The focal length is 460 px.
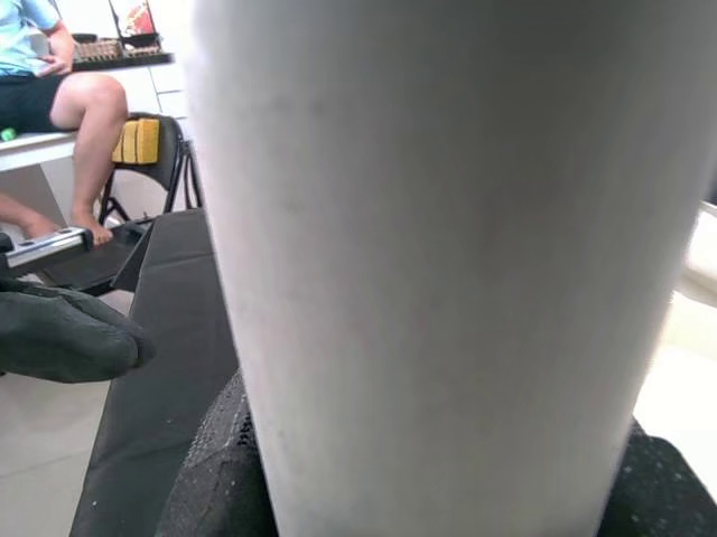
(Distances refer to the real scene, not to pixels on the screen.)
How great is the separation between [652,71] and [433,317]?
0.090ft

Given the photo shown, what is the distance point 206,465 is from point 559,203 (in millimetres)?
55

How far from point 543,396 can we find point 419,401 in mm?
13

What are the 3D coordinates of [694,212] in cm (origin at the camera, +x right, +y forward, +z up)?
(3.4, 4.5, 0.5)

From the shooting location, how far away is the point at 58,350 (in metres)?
0.135

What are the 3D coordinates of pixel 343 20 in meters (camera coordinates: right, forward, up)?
(-0.001, 0.036, 0.019)

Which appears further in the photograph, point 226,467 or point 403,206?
point 226,467

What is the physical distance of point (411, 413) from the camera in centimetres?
4.9

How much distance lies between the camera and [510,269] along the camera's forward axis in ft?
0.137

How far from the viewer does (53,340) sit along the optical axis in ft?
0.439

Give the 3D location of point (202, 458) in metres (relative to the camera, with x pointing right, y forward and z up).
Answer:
(-0.021, 0.063, -0.026)

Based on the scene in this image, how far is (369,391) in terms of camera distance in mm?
49

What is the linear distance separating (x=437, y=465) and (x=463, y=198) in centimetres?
3.2

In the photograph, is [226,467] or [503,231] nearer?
[503,231]

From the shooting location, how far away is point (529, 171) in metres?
0.038

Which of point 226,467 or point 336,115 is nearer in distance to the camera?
point 336,115

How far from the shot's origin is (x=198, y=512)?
0.187 feet

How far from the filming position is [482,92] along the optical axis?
0.036 meters

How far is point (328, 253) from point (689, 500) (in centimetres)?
5.8

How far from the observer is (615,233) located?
42 mm
